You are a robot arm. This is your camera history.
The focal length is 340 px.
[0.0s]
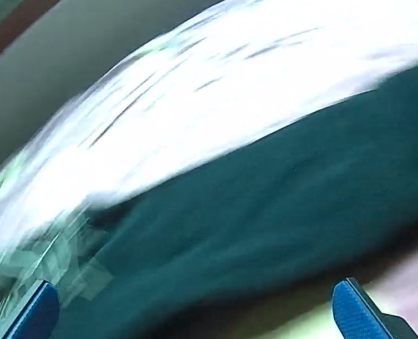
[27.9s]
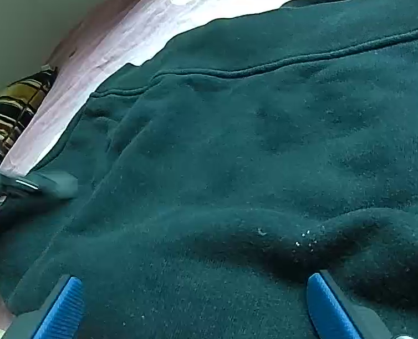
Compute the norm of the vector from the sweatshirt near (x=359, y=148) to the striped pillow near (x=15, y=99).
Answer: 72.4 cm
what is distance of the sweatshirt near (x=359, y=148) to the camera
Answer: 15.1 cm
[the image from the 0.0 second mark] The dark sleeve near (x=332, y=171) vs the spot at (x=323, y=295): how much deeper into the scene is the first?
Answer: 5.4 cm
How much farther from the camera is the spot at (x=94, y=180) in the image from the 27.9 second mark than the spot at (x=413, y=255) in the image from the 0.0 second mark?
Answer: 9.5 cm
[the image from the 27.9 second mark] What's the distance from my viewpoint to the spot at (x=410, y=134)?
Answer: 13.6 cm
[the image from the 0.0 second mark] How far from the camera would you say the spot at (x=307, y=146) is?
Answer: 26.6 cm
